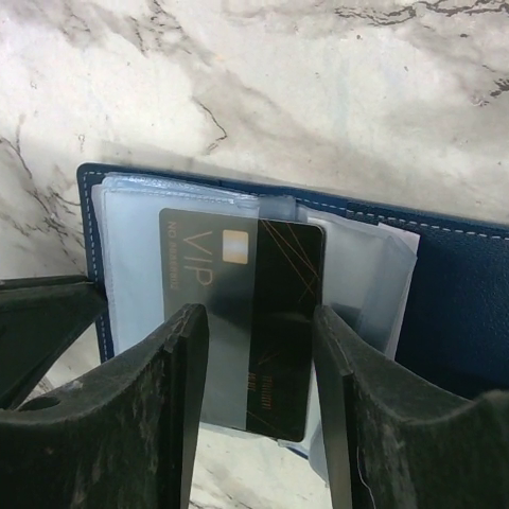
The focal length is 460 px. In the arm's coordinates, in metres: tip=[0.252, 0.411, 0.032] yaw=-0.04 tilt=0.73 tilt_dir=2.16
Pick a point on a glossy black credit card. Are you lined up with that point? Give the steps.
Glossy black credit card: pixel (268, 286)
Going straight down, the gripper lands at: (263, 312)
Offset right in the picture ≈ 0.002 m
Offset up in the picture ≈ 0.009 m
Picture right, in the arm's axes = (cos(yaw), sin(yaw)) = (cos(-0.04), sin(-0.04)) = (0.999, -0.040)
Picture up, in the arm's axes = (-sin(yaw), cos(yaw)) = (0.040, 0.999)
Move = offset right × picture right + offset up × picture up = 0.002 × (0.999, -0.040) + 0.009 × (0.040, 0.999) = (0.002, 0.009) m
New position = tip + move = (0.252, 0.411) + (0.002, 0.009) = (0.254, 0.420) m
Distance to move = √(0.002² + 0.009²) = 0.009 m
Lined up (within 0.02 m)? 0.009 < 0.02, so yes
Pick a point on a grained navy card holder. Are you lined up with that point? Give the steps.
Grained navy card holder: pixel (480, 302)
Going straight down, the gripper lands at: (263, 312)
Offset right in the picture ≈ 0.064 m
Offset up in the picture ≈ 0.012 m
Picture right, in the arm's axes = (cos(yaw), sin(yaw)) = (cos(-0.04), sin(-0.04)) = (0.999, -0.040)
Picture up, in the arm's axes = (-sin(yaw), cos(yaw)) = (0.040, 0.999)
Move = offset right × picture right + offset up × picture up = 0.064 × (0.999, -0.040) + 0.012 × (0.040, 0.999) = (0.064, 0.009) m
New position = tip + move = (0.252, 0.411) + (0.064, 0.009) = (0.316, 0.420) m
Distance to move = √(0.064² + 0.009²) = 0.065 m
Lined up (within 0.02 m)? 0.065 ≥ 0.02, so no
